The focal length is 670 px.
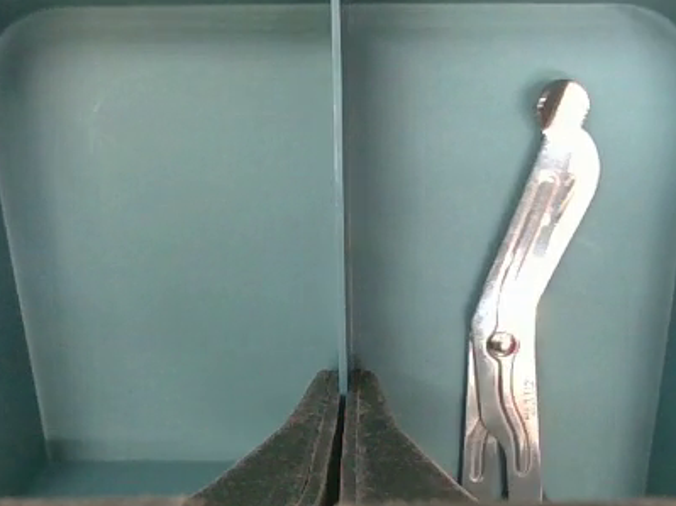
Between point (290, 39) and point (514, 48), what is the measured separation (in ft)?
0.149

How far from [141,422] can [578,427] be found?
0.351ft

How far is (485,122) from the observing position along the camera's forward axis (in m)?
0.141

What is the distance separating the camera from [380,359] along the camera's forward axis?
0.157 m

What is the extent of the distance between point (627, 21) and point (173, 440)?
0.137 metres

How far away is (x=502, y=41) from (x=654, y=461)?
10.7cm

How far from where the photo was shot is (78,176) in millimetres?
146

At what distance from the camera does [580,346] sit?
15.3 cm

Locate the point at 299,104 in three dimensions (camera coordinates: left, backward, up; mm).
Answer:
(8, -141, 31)

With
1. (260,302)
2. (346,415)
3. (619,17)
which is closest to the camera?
(346,415)

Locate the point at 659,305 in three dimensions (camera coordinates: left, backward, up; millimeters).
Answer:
(-74, -149, -12)

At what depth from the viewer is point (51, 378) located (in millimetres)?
157

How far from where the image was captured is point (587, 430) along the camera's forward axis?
6.29 inches

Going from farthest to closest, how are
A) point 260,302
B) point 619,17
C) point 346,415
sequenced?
1. point 260,302
2. point 619,17
3. point 346,415

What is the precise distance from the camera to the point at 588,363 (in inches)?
6.08

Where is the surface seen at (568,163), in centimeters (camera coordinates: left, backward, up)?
(-4.9, -13.9, 1.9)

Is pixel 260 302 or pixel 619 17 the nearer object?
pixel 619 17

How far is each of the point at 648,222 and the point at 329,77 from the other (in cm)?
7.6

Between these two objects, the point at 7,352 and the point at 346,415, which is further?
the point at 7,352

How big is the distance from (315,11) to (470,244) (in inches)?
2.31

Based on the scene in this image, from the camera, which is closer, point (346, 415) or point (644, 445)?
point (346, 415)

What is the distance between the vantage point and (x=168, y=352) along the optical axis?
0.156 metres

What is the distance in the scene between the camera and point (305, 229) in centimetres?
14.8
